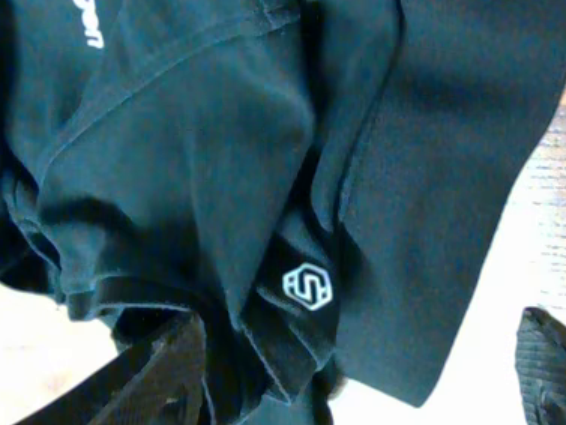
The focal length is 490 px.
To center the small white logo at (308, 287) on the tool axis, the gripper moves 0.7 inches left and 1.6 inches down.
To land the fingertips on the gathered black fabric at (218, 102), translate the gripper 2.1 inches left, 0.7 inches up and 4.2 inches forward.
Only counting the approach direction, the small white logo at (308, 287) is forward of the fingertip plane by 2.9 inches.
